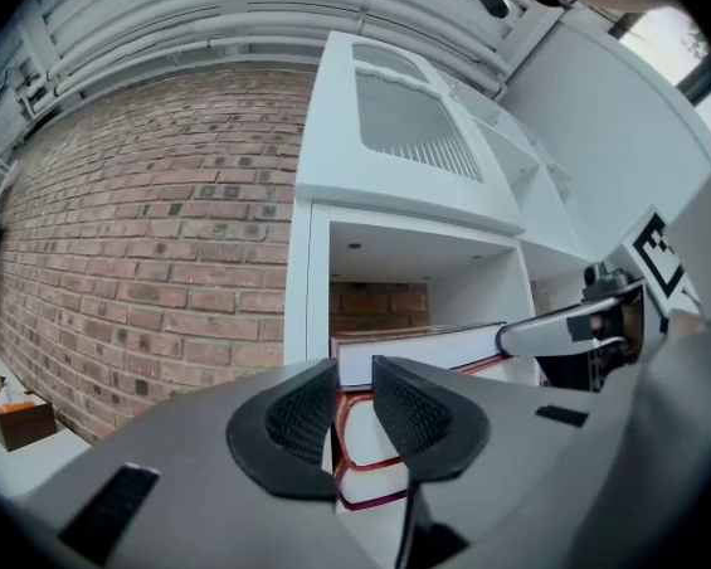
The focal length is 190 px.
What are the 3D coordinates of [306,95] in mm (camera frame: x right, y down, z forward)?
(-212, -817, 580)

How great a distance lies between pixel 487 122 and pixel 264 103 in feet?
2.964

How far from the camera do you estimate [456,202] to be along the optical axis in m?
0.173

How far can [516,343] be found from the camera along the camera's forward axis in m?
0.116

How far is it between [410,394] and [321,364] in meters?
0.052

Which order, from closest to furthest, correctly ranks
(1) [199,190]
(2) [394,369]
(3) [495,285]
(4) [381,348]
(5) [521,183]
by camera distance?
(2) [394,369]
(4) [381,348]
(3) [495,285]
(1) [199,190]
(5) [521,183]

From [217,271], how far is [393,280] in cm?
39.9

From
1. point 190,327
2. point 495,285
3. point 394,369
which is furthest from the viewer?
point 190,327

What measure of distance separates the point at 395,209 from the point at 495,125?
0.837 m

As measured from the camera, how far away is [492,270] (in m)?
0.252

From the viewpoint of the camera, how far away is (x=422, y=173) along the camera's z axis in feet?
0.559

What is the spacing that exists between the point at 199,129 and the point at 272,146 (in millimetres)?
318

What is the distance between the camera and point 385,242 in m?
0.198

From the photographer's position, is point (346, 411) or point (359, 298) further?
point (359, 298)

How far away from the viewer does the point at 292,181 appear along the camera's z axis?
479mm

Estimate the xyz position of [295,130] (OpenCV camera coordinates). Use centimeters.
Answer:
(-21.0, -53.4, 52.1)

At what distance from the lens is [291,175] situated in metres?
0.482

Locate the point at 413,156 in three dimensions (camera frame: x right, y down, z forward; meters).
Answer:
(0.067, -0.146, 0.185)

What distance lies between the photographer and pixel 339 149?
15.1 centimetres

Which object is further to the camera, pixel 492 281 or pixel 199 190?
pixel 199 190

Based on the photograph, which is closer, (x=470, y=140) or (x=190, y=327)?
(x=470, y=140)

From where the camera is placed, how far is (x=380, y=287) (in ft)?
1.578

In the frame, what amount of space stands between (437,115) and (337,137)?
0.718 feet
